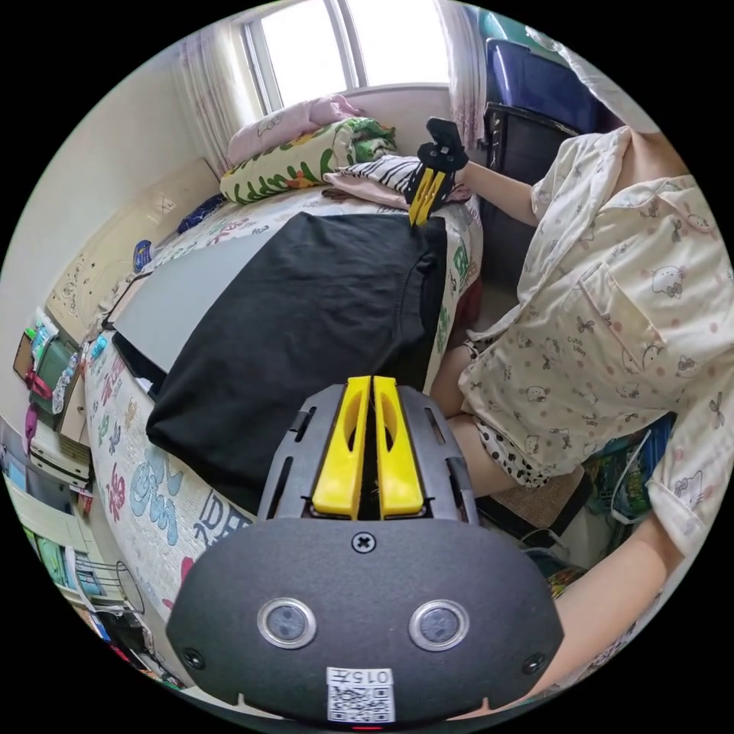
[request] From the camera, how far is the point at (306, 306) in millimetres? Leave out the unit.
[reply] 328
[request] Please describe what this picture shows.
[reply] A fisheye view of a bedroom shows a person in patterned, light-coloured clothing using black and yellow grippers near a dark piece of fabric on a bed, with folded bedding by a window behind it.
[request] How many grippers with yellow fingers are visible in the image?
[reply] Two grippers
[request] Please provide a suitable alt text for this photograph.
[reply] A person holding grippers sits beside a bed on which a black garment is laid out.
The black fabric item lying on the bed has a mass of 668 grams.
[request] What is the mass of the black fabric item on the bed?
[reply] The mass of the black fabric item is 668 grams.
